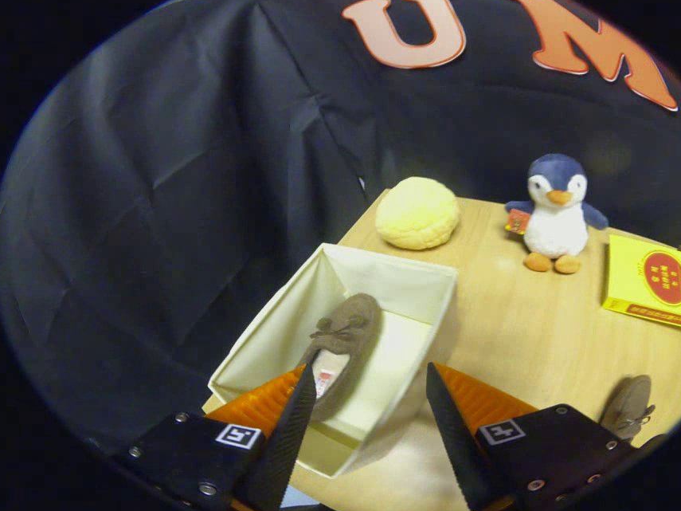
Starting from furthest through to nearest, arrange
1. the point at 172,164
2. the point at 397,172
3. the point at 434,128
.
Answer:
the point at 397,172
the point at 434,128
the point at 172,164

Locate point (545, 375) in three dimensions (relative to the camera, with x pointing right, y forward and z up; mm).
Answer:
(282, 245, -194)

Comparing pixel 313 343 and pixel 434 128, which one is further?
pixel 434 128

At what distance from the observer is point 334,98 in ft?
2.283

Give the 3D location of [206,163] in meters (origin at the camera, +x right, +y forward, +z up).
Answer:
(-0.356, 0.582, 0.275)

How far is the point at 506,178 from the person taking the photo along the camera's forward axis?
56.3 centimetres

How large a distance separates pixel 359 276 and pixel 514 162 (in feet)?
1.724

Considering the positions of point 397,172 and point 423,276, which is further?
point 397,172

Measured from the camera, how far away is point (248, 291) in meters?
0.795

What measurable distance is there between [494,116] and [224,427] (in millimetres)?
716

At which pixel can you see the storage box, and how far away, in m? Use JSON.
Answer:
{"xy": [268, 328], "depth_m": 0.309}

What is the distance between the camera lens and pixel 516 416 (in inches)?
2.56

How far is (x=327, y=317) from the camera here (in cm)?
39.1

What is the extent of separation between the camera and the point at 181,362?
602mm

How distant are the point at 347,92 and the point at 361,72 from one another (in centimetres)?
9.3

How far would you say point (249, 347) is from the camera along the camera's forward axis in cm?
28.6

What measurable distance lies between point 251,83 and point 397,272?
2.434 ft

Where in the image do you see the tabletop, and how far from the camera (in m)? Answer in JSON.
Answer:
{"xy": [514, 332], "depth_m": 0.316}

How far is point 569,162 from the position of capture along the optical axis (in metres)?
0.253
